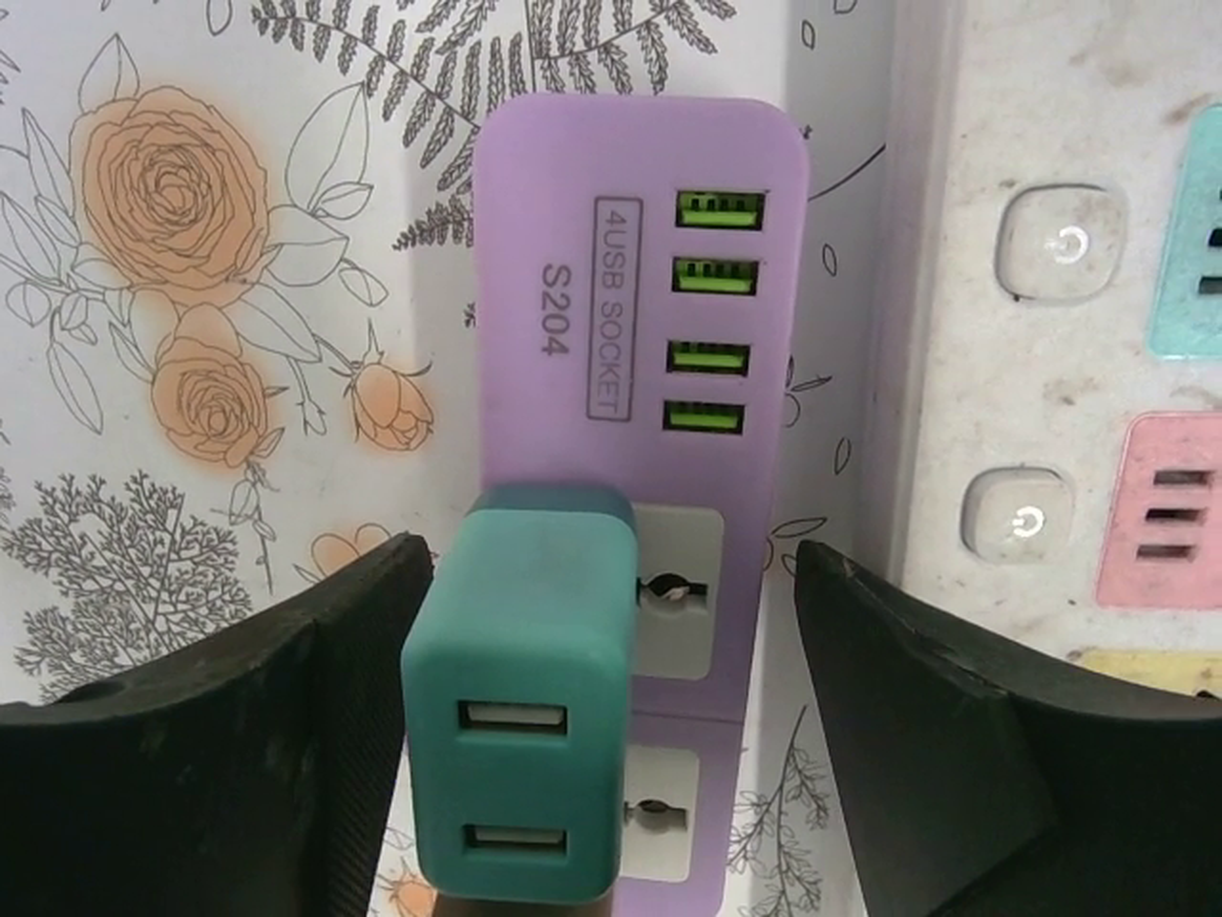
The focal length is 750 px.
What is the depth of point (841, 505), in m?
0.152
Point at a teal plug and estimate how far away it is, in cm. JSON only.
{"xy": [524, 631], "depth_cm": 8.3}
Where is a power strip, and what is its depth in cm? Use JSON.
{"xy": [638, 234], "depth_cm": 10.9}
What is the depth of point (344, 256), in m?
0.145
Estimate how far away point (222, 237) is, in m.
0.146
